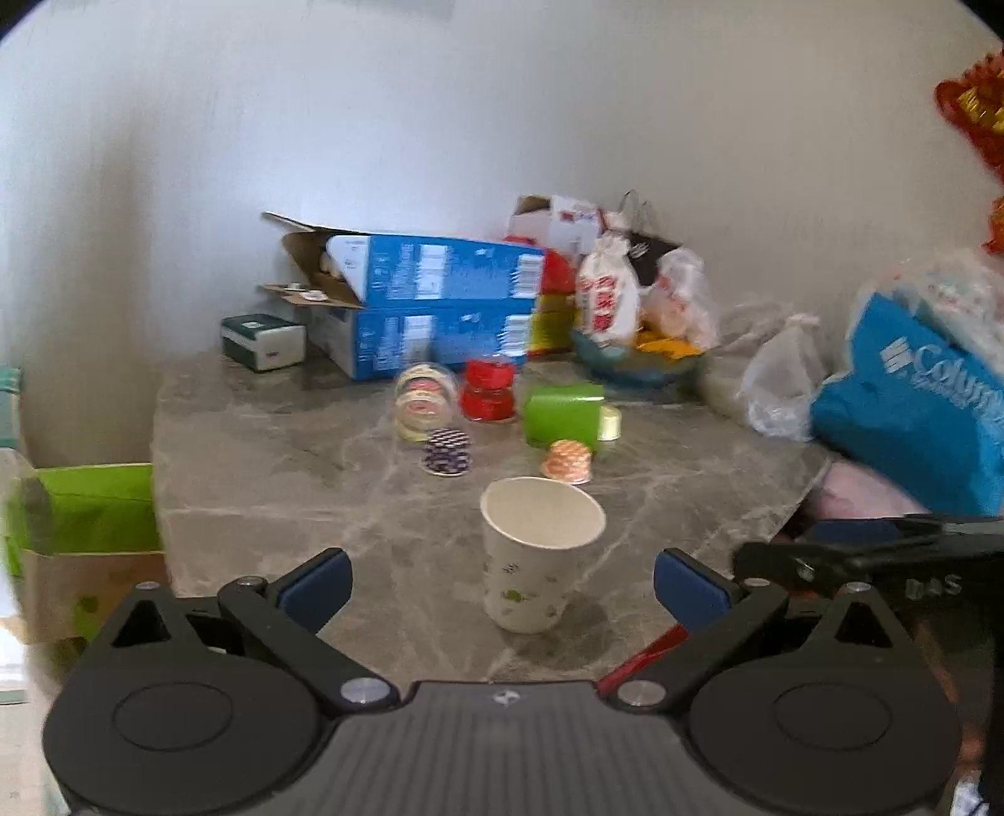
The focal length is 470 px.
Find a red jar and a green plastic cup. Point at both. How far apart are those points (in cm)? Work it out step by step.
Red jar: pixel (486, 398), depth: about 54.5 cm
Green plastic cup: pixel (556, 412), depth: about 49.3 cm
Gap in the image plane: about 7.8 cm
Depth gap = 54.5 - 49.3 = 5.2 cm
Total distance = sqrt(gap in the image plane^2 + depth gap^2) = sqrt(7.8^2 + 5.2^2) = 9.4 cm
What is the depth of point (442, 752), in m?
0.048
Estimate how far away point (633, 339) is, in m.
0.722
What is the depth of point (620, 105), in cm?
98.6
